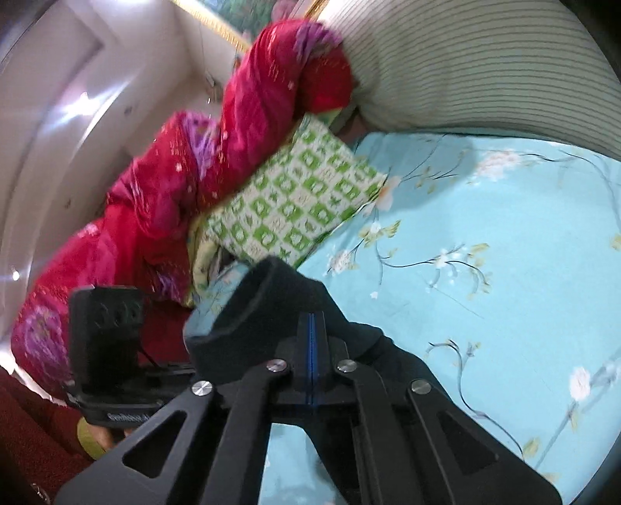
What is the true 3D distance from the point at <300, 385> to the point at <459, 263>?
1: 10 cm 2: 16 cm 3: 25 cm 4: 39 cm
3: 25 cm
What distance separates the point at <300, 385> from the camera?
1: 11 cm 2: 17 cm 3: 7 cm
3: 7 cm
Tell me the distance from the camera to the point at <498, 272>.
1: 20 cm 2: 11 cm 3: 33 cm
1: 20 cm
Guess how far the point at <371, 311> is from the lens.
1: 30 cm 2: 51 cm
1: 30 cm
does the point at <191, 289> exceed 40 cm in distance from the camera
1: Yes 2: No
1: Yes
